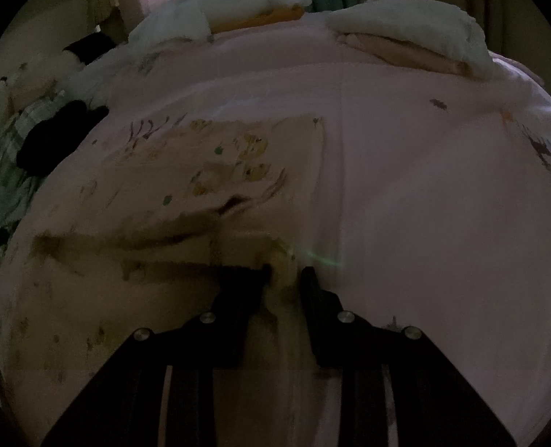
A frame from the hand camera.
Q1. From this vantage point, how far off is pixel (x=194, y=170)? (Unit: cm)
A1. 16.9 centimeters.

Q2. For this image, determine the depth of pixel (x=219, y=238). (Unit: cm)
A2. 10.8 centimeters.

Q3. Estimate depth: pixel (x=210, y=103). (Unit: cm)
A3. 26.7 centimeters.

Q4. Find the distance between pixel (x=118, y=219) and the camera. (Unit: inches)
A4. 5.8 inches.

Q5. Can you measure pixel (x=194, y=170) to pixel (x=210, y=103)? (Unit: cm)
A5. 15.8 centimeters.

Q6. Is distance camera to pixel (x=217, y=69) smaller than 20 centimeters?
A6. No.

